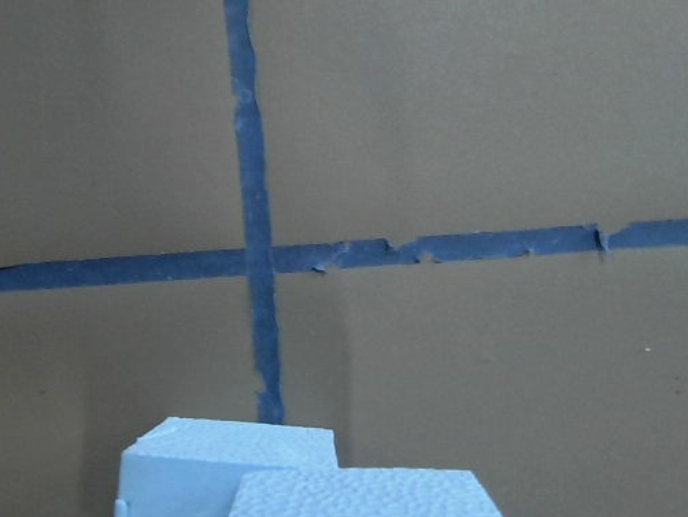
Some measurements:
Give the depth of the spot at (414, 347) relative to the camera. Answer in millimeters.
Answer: ~232 millimeters.
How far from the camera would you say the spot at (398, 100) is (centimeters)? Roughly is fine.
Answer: ~24 centimeters.
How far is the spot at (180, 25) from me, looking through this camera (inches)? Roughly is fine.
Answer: ~9 inches.
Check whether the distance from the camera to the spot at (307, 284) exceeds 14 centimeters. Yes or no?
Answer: Yes.
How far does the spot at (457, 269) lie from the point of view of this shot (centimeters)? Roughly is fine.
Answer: ~23 centimeters.
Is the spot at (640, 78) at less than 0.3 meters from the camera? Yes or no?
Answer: Yes.
